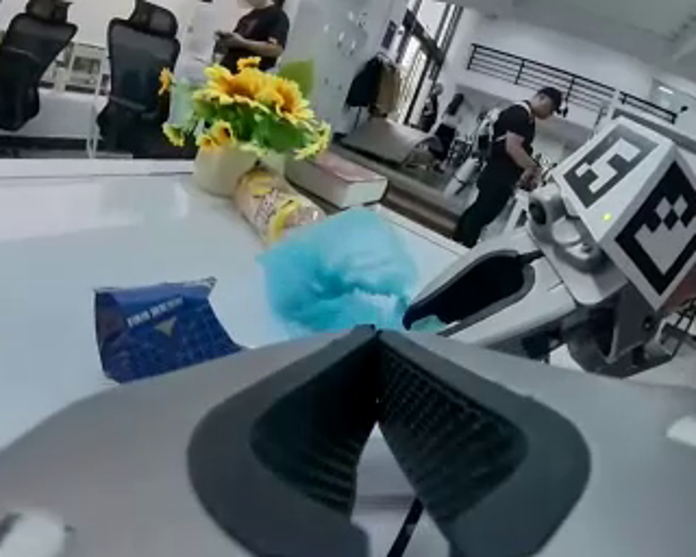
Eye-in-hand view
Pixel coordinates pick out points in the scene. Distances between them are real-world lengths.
Straight-line distance, the spot at <490, 94> to the spot at <259, 131>: 5.23m.
From the viewpoint of this photo, the spot at <597, 62> is 3.45m away.
The spot at <666, 199> is at a depth of 0.11m.
